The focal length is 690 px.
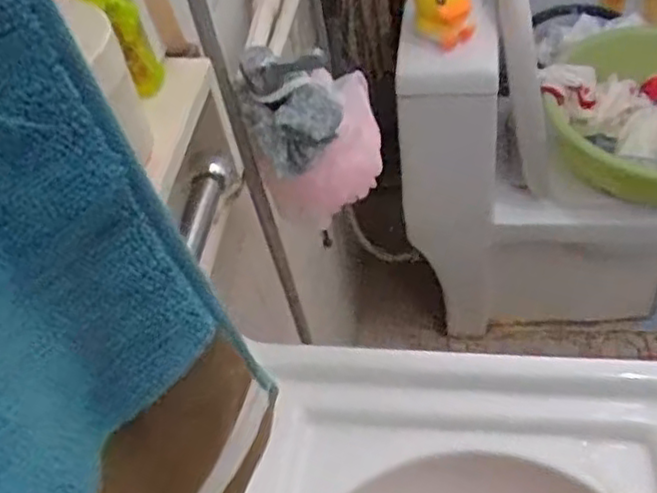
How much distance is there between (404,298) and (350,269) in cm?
15.0

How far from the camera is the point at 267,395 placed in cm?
30.8

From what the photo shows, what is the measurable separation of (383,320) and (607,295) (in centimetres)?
49.0

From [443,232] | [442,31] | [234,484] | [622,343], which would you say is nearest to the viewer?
[234,484]

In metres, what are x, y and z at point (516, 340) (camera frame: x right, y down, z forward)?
(0.424, 0.212, 1.537)

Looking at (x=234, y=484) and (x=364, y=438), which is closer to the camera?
(x=234, y=484)

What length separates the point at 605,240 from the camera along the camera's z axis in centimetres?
127.4

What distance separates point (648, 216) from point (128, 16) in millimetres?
1079

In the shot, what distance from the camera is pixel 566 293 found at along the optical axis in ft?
4.766

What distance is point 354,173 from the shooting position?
1.993 ft

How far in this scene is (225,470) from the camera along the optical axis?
299 mm

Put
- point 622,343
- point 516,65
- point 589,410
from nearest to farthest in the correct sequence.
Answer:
point 589,410, point 516,65, point 622,343

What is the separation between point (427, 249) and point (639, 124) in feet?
1.521

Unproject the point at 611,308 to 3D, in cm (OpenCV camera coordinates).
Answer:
(62.9, 13.9, 149.4)

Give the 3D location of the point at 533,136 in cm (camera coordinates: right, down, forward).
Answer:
(38.5, -20.6, 126.4)

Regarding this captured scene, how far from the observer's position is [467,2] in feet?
3.357

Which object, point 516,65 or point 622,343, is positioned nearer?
point 516,65

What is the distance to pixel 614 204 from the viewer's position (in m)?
1.176

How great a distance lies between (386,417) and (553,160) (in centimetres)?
85.2

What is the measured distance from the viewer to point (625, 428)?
57.5 centimetres

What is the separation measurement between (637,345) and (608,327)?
73 millimetres

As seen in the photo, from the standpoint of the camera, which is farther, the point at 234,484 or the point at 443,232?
the point at 443,232

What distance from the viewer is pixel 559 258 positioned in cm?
135.1
